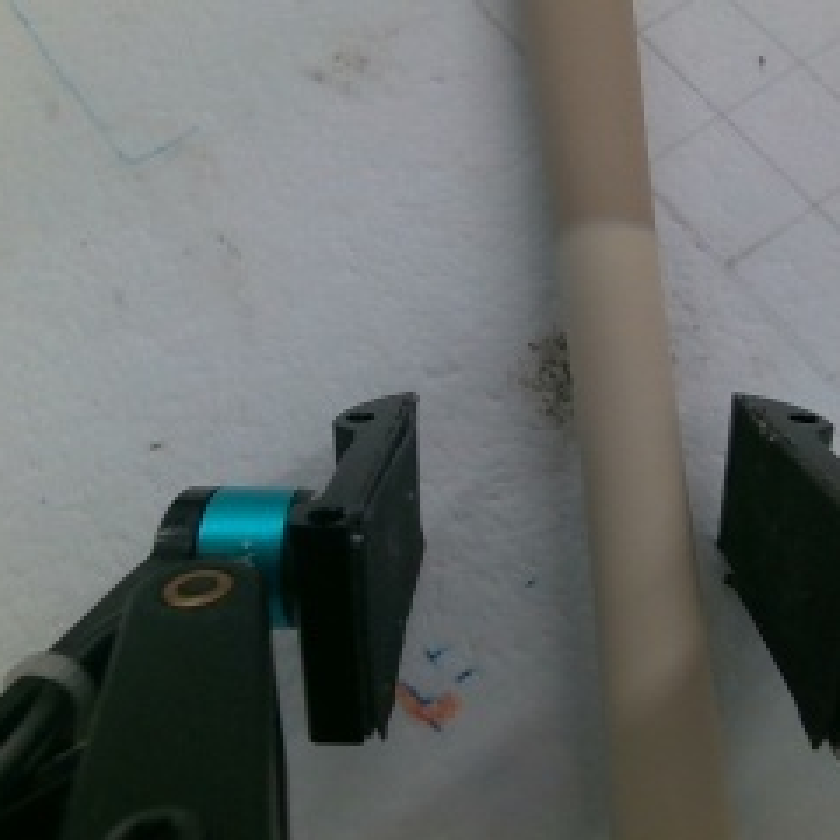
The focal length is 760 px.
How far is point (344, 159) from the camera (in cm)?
13.3
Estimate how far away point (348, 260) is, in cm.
12.6
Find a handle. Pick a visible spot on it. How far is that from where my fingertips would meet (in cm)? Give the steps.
Where the fingertips would meet: pixel (565, 469), depth ≈ 11.4 cm
Handle: pixel (635, 526), depth ≈ 9.2 cm
Forward = object depth − fingertip depth = 9.2 − 11.4 = -2.2 cm
Right of the fingertips ≈ 0.7 cm
Down from the fingertips ≈ 0.5 cm
Total distance = √(forward² + right² + down²) = √((-2.2)² + 0.7² + 0.5²) = 2.4 cm
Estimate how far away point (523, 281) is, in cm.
12.4
